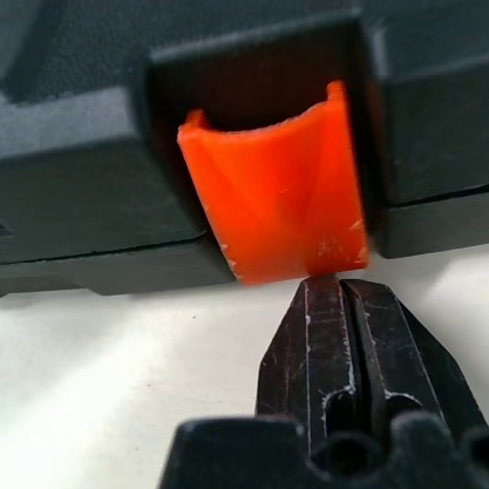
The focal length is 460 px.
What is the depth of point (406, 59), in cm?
6.2
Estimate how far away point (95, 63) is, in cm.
7.0
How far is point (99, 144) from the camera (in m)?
0.068
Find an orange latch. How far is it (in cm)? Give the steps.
Pixel: (274, 196)
Opposite edges: (199, 197), (356, 173)
Size in pixels = sqrt((356 - 199)**2 + (197 - 173)**2) = 159 px
Physical size ~ 2.7 cm
Distance from the camera = focal length * physical size / size in pixels = 460 * 2.7 / 159 = 7.8 cm
